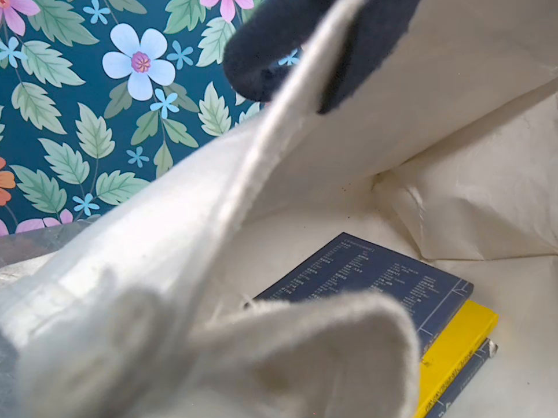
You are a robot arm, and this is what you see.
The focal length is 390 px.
Which of the spot at pixel <74, 59> and the spot at pixel <358, 208> is at the front, depth-wise?
Answer:
The spot at pixel <358, 208> is the nearer one.
Find the depth of the spot at pixel <490, 220>.
Answer:
I'd say 286 mm.
What distance separates the spot at pixel <508, 215> from the camera?
Answer:
Around 274 mm.
how far away is the spot at pixel <15, 128> from the camera in this shot
Answer:
I'd say 562 mm.
Say the depth of the spot at pixel <499, 246>.
Answer:
Estimated at 284 mm.
What's the camera's distance to the spot at pixel <469, 202>?
Answer:
Maybe 298 mm.
